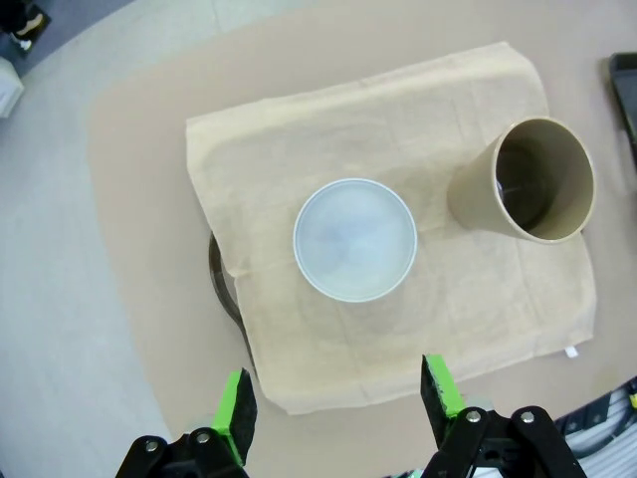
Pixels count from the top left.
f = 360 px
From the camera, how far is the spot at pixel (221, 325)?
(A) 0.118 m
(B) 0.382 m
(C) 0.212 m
(B) 0.382 m
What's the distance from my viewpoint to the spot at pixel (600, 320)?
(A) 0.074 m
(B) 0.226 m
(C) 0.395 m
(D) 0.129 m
(C) 0.395 m
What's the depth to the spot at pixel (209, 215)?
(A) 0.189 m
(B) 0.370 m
(B) 0.370 m
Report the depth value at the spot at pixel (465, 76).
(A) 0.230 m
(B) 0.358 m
(B) 0.358 m
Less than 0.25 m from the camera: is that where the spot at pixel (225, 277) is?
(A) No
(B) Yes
(A) No
